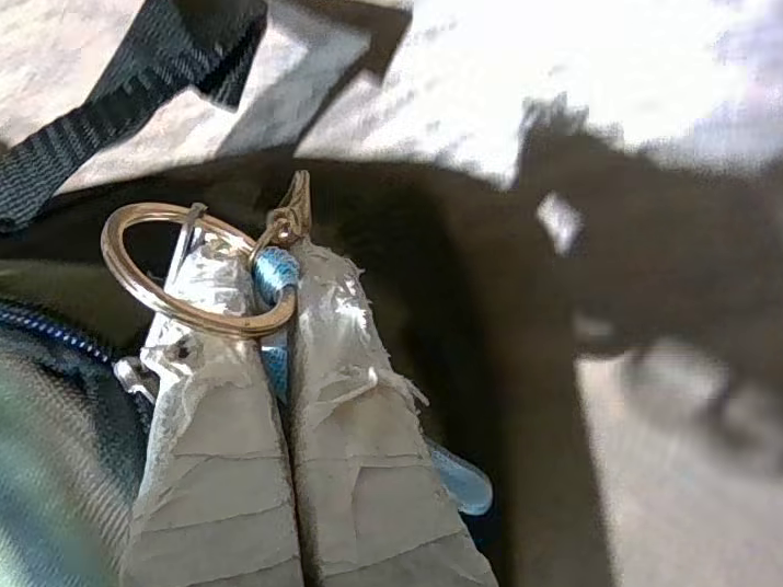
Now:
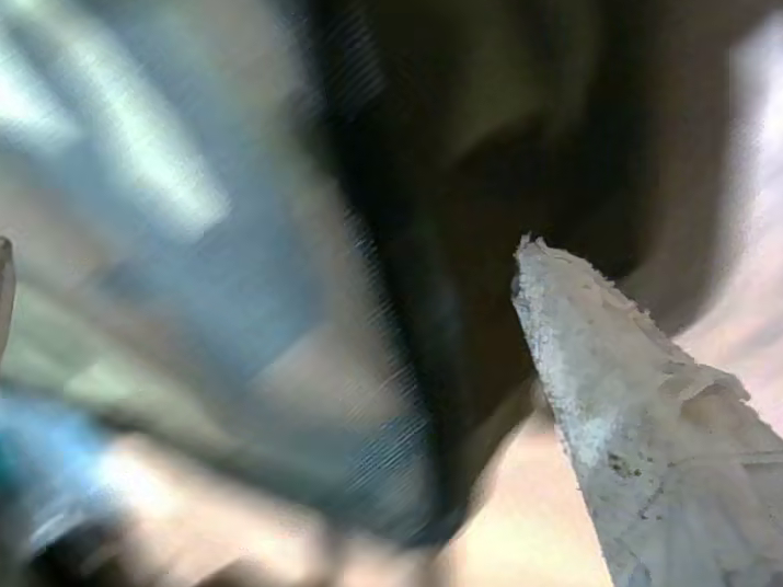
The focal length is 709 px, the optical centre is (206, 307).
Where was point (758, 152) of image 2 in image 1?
[615, 528]
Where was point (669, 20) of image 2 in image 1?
[516, 394]
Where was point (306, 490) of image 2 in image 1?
out of view
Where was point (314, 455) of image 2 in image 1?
out of view
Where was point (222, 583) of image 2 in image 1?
out of view
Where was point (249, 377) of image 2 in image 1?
out of view
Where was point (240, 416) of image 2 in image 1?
out of view
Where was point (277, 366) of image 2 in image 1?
out of view
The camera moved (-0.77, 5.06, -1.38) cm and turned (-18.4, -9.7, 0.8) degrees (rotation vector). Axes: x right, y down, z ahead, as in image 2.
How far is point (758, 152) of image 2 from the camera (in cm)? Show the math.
In image 1: (615, 528)
Lens distortion: too large to triangulate
Depth ≈ 24.1 cm
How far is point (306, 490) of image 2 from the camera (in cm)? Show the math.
In image 1: out of view, so can't triangulate
Depth ≈ 23.5 cm
